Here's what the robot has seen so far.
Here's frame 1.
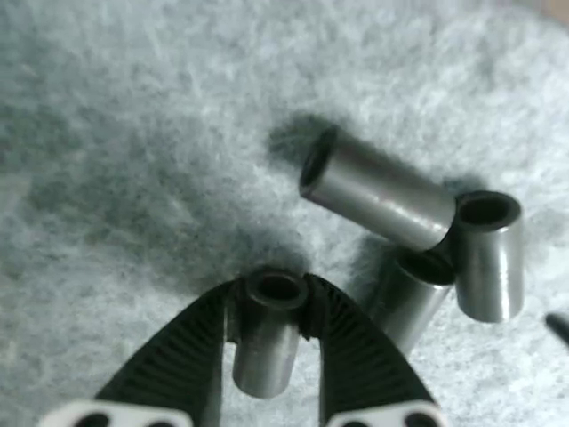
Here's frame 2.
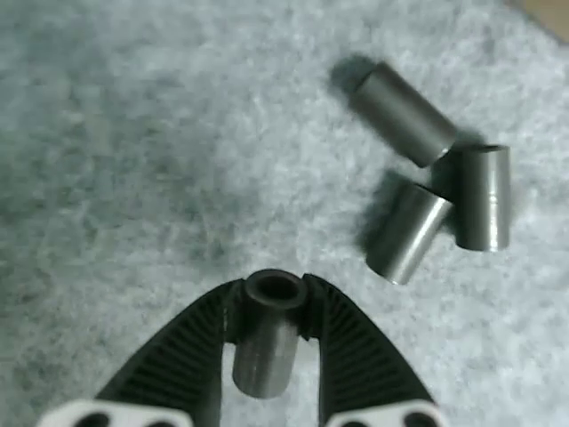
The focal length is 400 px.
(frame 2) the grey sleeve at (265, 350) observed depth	4.3 inches
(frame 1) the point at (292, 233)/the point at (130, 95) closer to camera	the point at (130, 95)
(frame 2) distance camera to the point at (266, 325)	4.2 inches
